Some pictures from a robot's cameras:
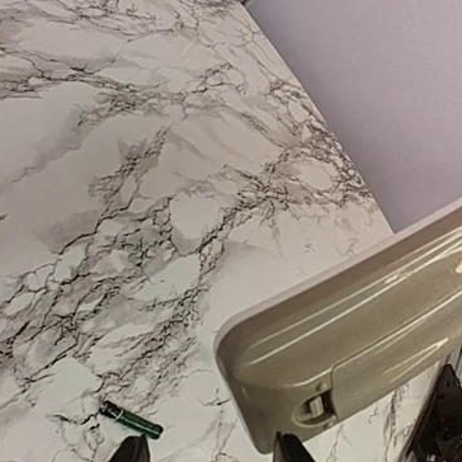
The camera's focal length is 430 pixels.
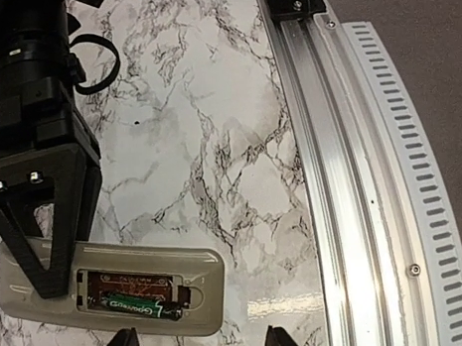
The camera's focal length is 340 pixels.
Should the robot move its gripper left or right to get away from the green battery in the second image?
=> Right
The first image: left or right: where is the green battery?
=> Left
